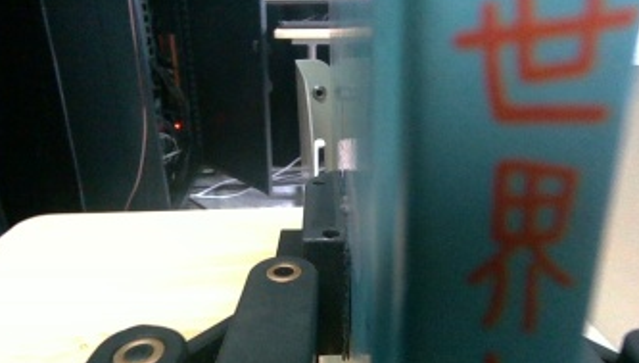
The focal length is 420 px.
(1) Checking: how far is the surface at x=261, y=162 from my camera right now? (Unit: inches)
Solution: It's roughly 67 in from the lens.
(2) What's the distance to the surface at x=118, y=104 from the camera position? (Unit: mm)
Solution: Maybe 1264 mm.
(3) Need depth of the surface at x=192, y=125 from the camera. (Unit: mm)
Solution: Close to 1963 mm.
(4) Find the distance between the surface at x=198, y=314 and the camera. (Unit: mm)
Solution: The surface at x=198, y=314 sits about 300 mm away.
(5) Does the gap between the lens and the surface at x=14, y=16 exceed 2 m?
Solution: No.
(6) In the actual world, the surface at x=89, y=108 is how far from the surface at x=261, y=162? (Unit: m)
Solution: The distance is about 0.65 m.
